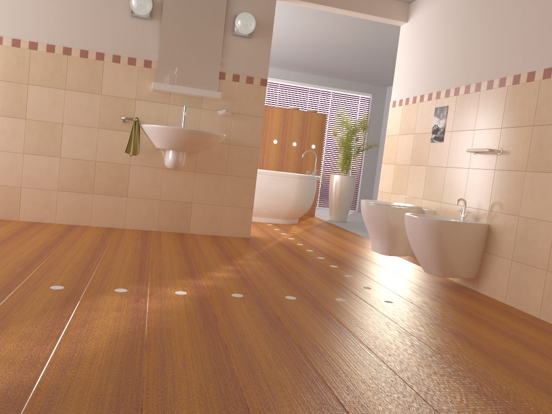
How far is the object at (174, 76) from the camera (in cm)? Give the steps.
Endpoints: (177, 67), (175, 85)
Physical size: about 14.8 cm
Apparent size = sqrt((177 - 175)^2 + (85 - 67)^2) = 18 px
Focal length: about 480 px
Depth = focal length * physical size / apparent size = 480 * 14.8 / 18 = 394.7 cm
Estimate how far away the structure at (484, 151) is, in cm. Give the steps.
Endpoints: (466, 150), (502, 151)
Physical size: about 23.7 cm
Apparent size = sqrt((502 - 466)^2 + (151 - 150)^2) = 36 px
Depth = focal length * physical size / apparent size = 480 * 23.7 / 36 = 316.0 cm
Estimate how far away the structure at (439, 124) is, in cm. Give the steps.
Endpoints: (441, 106), (436, 142)
Physical size: about 28.0 cm
Apparent size = sqrt((441 - 436)^2 + (142 - 106)^2) = 36 px
Depth = focal length * physical size / apparent size = 480 * 28.0 / 36 = 373.3 cm
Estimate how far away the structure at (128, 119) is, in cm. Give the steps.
Endpoints: (121, 119), (139, 120)
Physical size: about 14.3 cm
Apparent size = sqrt((139 - 121)^2 + (120 - 119)^2) = 18 px
Depth = focal length * physical size / apparent size = 480 * 14.3 / 18 = 381.3 cm
